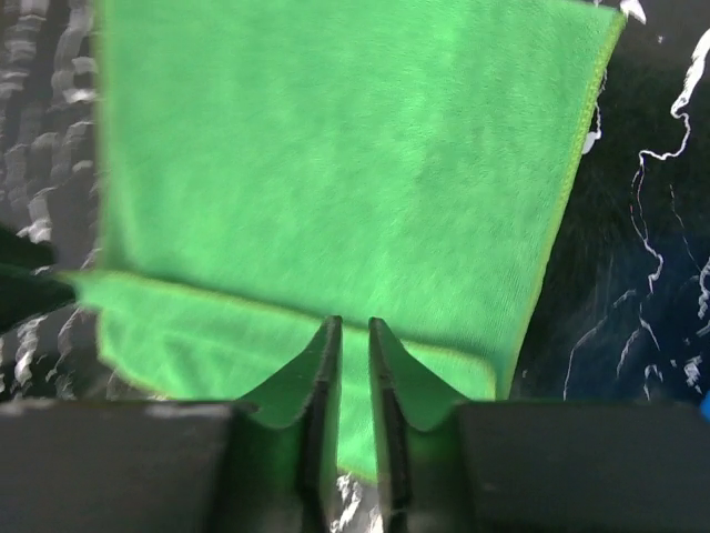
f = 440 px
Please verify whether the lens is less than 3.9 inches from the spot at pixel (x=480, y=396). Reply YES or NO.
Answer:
NO
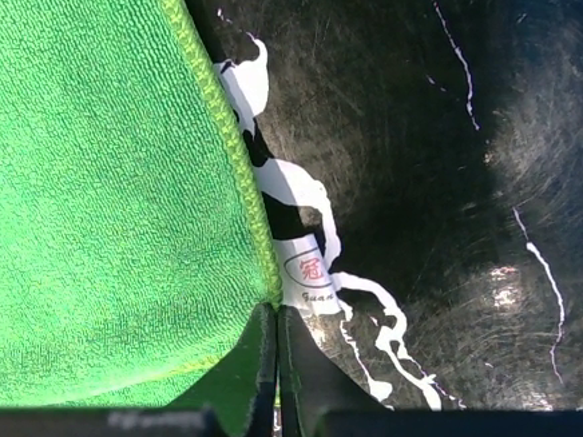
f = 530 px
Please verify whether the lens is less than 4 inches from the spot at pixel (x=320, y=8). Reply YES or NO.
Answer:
NO
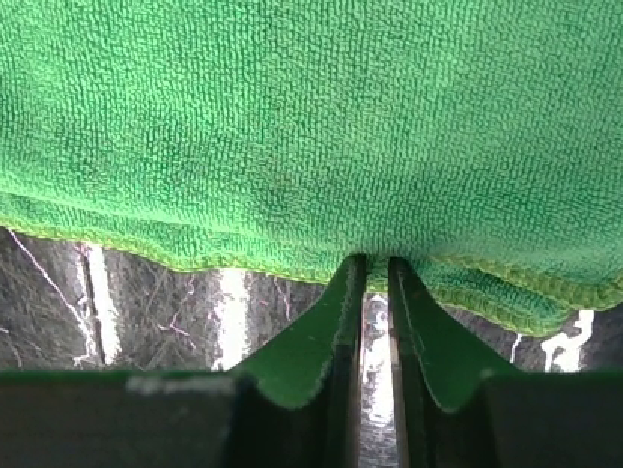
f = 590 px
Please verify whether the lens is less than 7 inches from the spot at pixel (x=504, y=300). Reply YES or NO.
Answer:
YES
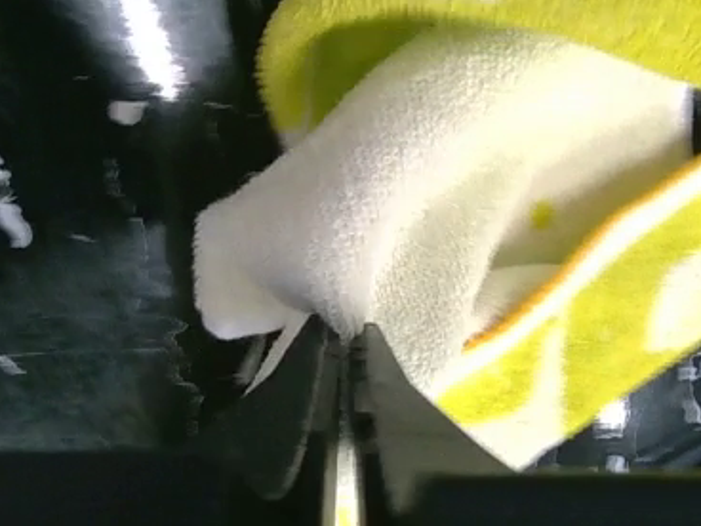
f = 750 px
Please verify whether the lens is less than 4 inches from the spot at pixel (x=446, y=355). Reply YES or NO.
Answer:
NO
